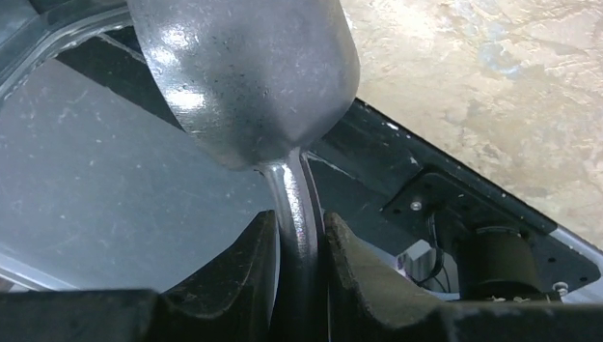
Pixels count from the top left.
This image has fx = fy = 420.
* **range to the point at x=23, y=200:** 486 millimetres
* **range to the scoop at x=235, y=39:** 88 millimetres
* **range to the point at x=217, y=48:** 88 millimetres
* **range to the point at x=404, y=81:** 298 millimetres
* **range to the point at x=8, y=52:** 153 millimetres
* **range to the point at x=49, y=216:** 498 millimetres
